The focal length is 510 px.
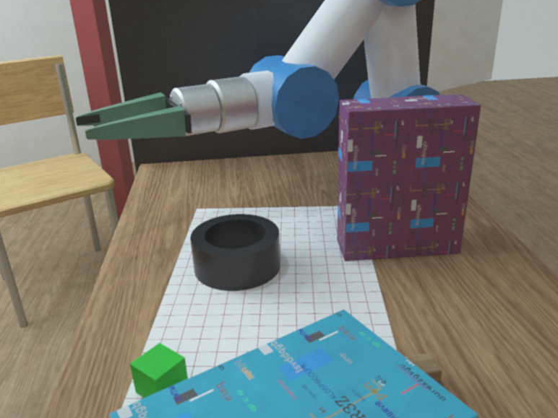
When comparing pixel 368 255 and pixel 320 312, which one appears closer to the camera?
pixel 320 312

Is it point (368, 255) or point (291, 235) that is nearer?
point (368, 255)

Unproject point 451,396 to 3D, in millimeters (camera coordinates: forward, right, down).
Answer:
(411, 138, 150)

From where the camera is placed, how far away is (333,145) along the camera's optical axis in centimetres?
104.0

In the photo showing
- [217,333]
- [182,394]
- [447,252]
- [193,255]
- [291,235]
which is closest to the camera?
[182,394]

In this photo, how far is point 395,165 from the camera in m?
0.61

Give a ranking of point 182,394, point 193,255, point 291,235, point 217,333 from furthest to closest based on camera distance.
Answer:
point 291,235 → point 193,255 → point 217,333 → point 182,394

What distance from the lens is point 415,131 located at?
0.59 meters

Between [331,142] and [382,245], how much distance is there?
424mm

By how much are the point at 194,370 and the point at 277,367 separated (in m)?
0.09

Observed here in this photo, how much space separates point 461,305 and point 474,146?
0.608ft

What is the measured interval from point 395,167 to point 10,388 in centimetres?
147.1

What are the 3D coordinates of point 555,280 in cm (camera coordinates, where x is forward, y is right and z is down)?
(61.0, 32.8, 8.5)

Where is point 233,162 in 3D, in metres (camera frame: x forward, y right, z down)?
(1.004, -0.090, -0.091)

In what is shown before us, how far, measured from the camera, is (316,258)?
2.197 feet

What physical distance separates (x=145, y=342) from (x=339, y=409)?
227mm

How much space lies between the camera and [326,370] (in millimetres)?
441

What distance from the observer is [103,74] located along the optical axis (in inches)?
83.34

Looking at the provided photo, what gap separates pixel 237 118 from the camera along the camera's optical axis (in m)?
0.68

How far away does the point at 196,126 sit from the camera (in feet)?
2.16

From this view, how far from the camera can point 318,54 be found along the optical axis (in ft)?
2.29

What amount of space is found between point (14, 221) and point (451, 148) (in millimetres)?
2529
